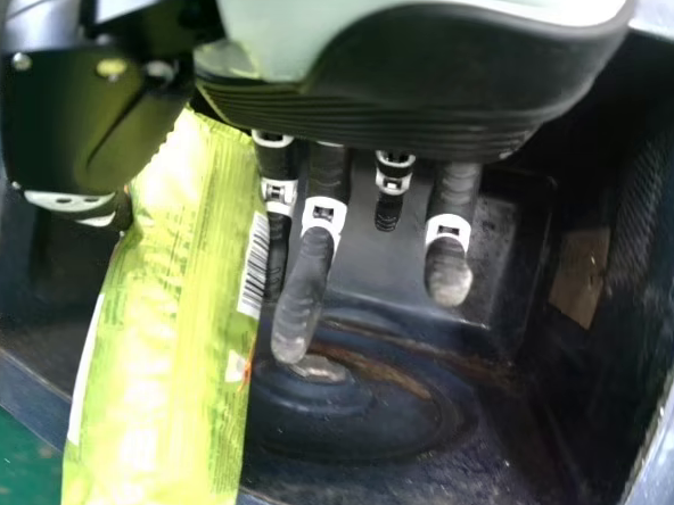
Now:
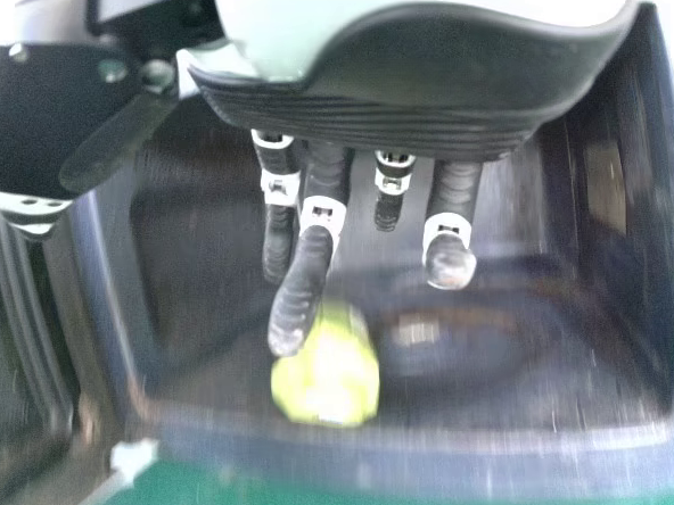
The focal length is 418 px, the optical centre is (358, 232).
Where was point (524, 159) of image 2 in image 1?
[496, 229]
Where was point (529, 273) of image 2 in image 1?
[463, 348]
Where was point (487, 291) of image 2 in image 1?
[413, 352]
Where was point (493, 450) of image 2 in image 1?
out of view
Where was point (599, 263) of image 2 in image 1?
[543, 358]
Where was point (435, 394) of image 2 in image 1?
[309, 445]
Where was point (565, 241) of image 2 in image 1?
[511, 325]
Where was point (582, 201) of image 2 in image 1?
[544, 287]
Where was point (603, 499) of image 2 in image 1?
out of view
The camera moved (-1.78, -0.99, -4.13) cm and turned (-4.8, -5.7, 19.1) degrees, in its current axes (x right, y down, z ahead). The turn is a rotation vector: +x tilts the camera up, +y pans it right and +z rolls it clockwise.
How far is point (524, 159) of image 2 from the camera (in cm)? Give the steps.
In image 1: (496, 229)
Lens distortion: too large to triangulate
Estimated depth ≈ 41.3 cm
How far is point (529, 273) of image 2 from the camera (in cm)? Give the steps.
In image 1: (463, 348)
Lens distortion: too large to triangulate
Estimated depth ≈ 41.3 cm
